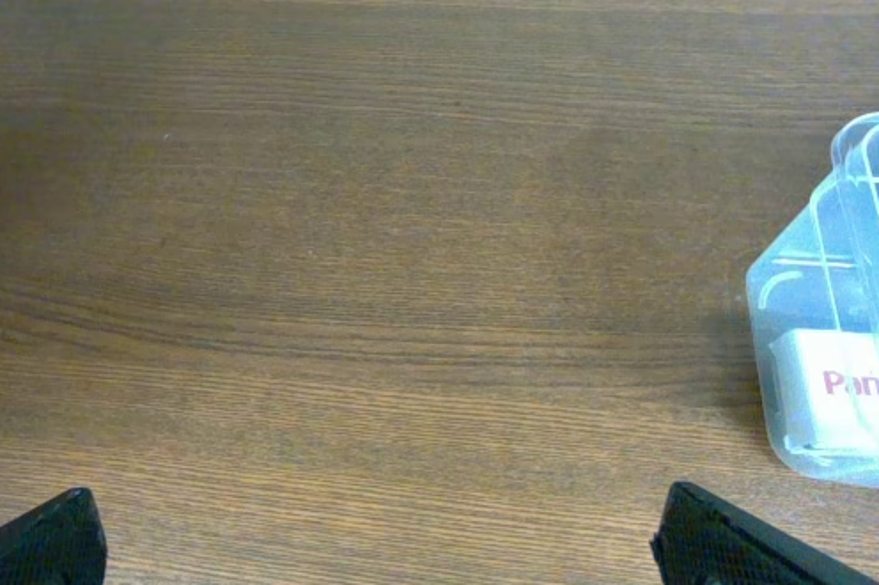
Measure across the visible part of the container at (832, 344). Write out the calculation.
Real span ≈ 15.7 cm
Opposite edges: (848, 124), (848, 481)
Span in the image = 481 - 124 = 357 px
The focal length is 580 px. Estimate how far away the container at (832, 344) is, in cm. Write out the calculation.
Depth = focal length × real span / span in the image = 580 × 15.7 / 357 = 25.5 cm
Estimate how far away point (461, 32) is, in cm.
40.4
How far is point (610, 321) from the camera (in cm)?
30.5
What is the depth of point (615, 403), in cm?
28.6
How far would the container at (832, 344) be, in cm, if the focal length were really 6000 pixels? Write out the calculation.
Depth = focal length × real span / span in the image = 6000 × 15.7 / 357 = 263.9 cm
